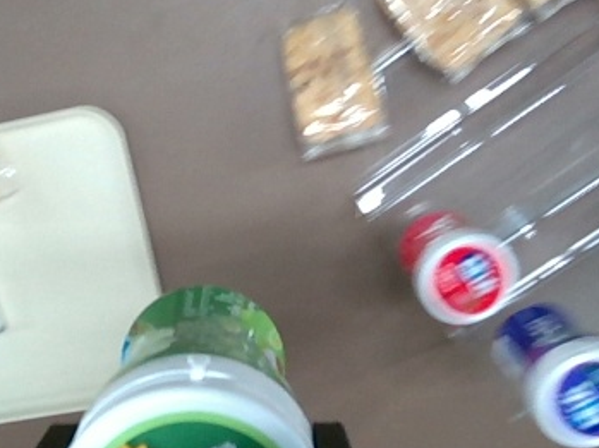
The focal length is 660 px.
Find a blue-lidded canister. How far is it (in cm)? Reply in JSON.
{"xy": [587, 390], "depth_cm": 34.1}
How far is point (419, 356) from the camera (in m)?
0.586
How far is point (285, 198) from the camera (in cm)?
56.6
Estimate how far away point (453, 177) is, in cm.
55.2
